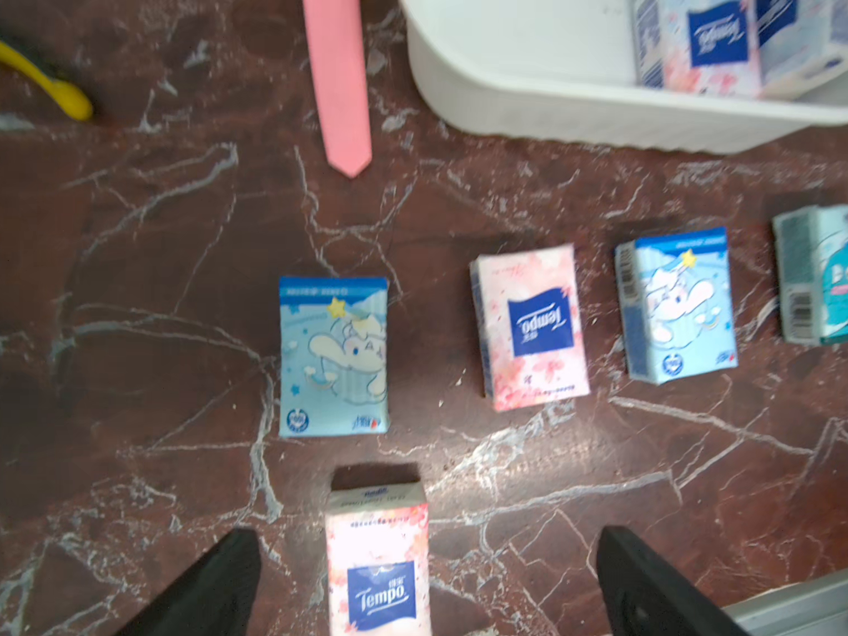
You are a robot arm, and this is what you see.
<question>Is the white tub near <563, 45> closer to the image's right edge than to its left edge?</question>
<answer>Yes.</answer>
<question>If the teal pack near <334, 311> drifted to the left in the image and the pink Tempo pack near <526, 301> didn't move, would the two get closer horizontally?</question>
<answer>No.</answer>
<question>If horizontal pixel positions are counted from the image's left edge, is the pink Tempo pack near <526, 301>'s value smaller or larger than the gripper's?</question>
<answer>Larger.</answer>
